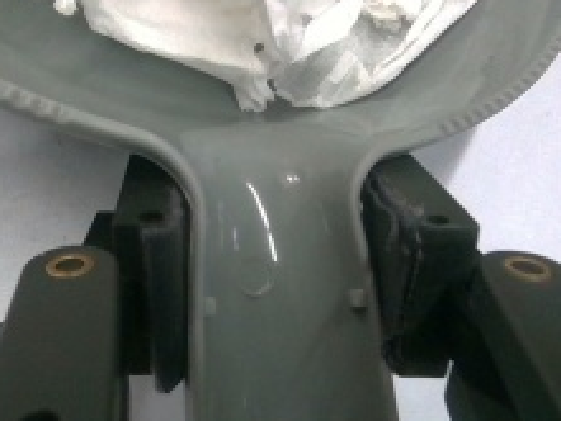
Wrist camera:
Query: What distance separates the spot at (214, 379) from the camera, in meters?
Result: 0.082 meters.
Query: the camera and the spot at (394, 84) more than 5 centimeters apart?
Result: Yes.
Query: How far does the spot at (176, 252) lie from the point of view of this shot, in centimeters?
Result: 8.0 centimeters.
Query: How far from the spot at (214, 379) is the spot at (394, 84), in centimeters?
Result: 7.5 centimeters.
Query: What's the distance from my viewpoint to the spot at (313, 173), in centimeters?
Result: 9.8 centimeters.
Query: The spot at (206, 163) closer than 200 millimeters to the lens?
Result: Yes.
